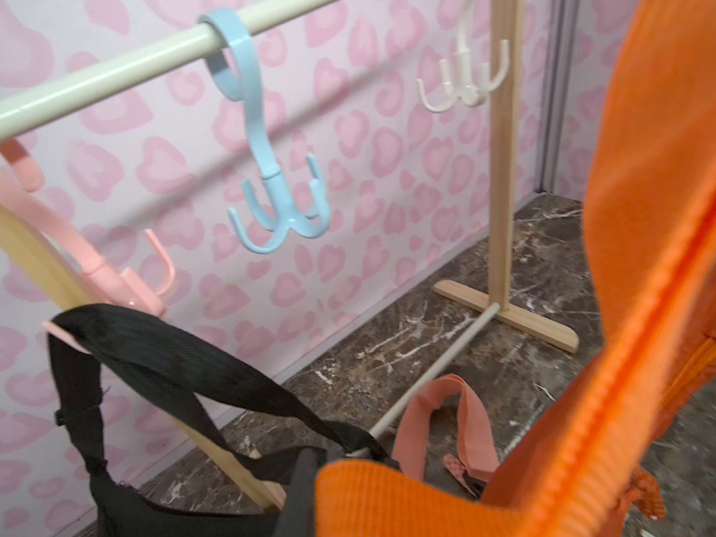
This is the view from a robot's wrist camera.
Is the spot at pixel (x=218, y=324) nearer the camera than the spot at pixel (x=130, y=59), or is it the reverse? the spot at pixel (x=130, y=59)
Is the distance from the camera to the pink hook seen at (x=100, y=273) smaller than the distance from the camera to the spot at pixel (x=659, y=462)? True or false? true
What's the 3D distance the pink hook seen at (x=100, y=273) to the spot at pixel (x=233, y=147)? 12.1 inches
